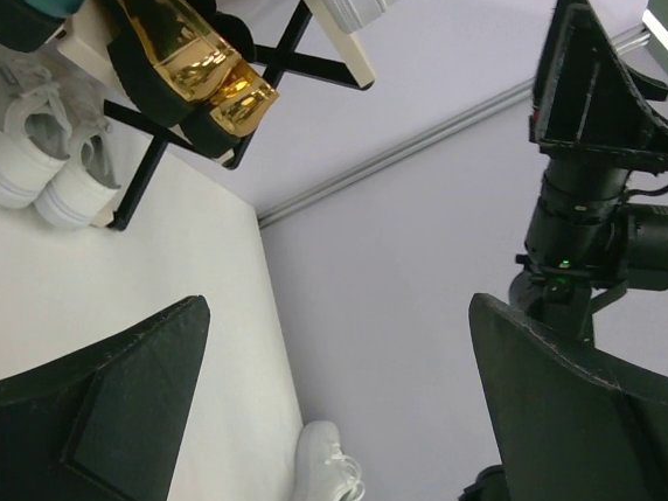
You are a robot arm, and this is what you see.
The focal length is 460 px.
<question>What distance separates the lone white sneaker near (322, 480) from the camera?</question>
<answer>0.769 m.</answer>
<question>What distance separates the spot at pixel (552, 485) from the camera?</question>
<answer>0.091 m.</answer>
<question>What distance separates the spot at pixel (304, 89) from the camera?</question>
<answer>0.842 m.</answer>
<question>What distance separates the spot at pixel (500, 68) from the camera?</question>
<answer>0.929 m.</answer>
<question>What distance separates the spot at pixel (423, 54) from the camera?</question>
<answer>0.840 m.</answer>
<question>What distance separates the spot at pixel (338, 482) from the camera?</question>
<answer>0.757 m.</answer>
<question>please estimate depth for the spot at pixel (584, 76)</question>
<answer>0.276 m.</answer>
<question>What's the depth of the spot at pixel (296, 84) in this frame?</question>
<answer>0.828 m.</answer>
